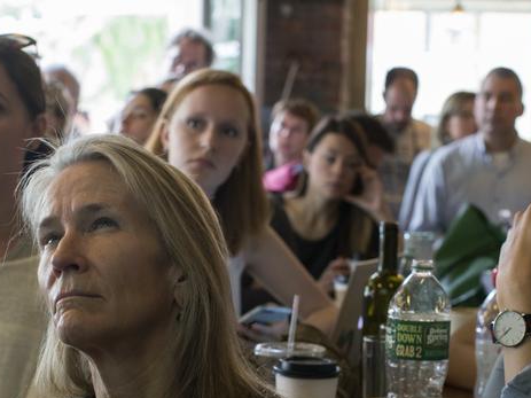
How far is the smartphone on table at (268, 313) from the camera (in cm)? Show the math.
Edge pixels: (241, 315), (290, 315)
Real span: about 7.5 cm
Apparent span = 290 - 241 = 49 px
Focal length: about 2040 px
Distance from the camera = focal length * real span / apparent span = 2040 * 7.5 / 49 = 312.2 cm
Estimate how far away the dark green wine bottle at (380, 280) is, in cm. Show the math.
Edge pixels: (395, 222), (368, 337)
Real span: about 16.3 cm
Apparent span = sqrt((395 - 368)^2 + (337 - 222)^2) = 118 px
Distance from the camera = focal length * real span / apparent span = 2040 * 16.3 / 118 = 281.8 cm
